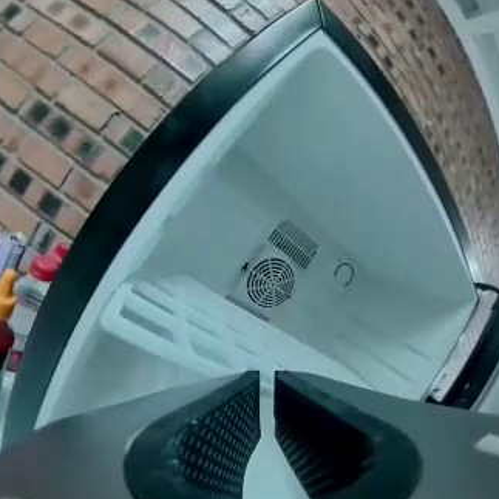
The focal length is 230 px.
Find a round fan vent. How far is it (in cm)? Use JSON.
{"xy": [268, 283], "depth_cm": 35.7}
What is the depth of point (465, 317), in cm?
26.2
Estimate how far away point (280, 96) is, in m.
0.169
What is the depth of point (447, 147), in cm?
70.2
